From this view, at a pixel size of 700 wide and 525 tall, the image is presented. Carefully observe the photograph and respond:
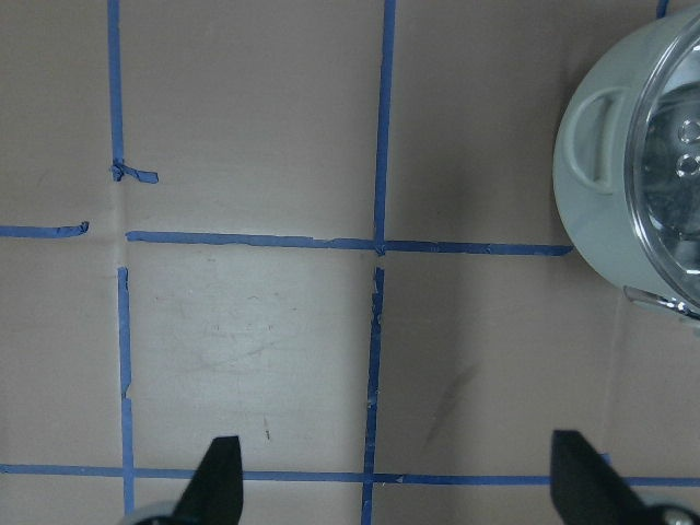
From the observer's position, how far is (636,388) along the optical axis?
50.6 cm

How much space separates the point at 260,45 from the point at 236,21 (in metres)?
0.028

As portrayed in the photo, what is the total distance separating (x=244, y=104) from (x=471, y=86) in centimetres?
20.5

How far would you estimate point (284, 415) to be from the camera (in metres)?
0.501

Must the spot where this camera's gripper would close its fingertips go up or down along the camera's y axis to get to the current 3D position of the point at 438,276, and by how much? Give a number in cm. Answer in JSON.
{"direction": "up", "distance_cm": 4.5}

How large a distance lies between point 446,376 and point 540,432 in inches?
4.51

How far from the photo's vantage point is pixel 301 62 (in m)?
0.448

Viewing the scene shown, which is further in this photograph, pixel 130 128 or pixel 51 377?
pixel 51 377

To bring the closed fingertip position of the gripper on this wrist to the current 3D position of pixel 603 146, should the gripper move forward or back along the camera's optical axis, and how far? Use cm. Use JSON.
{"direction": "forward", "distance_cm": 19.8}

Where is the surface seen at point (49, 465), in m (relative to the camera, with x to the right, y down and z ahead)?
(-0.305, 0.204, 0.503)

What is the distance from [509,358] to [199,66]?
39.7 cm

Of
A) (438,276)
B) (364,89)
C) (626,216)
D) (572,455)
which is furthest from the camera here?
(438,276)

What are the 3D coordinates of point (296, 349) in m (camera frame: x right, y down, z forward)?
(-0.056, 0.085, 0.491)

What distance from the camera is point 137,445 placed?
50.2cm

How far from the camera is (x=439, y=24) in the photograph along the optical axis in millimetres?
446

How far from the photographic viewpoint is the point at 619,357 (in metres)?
0.500

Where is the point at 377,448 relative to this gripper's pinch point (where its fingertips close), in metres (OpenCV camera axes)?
(0.011, 0.130, 0.349)

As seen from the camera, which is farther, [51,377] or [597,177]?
[51,377]

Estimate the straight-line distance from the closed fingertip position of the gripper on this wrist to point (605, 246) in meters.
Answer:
0.302

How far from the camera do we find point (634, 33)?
396mm

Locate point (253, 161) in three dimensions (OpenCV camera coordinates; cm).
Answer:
(-9.3, -9.1, 46.1)

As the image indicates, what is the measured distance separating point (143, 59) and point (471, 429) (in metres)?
0.465

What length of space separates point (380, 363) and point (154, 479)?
0.256 metres

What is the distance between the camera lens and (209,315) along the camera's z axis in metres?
0.483

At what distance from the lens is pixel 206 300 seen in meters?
0.481

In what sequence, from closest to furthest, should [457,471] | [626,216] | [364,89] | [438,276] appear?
[626,216] < [364,89] < [438,276] < [457,471]
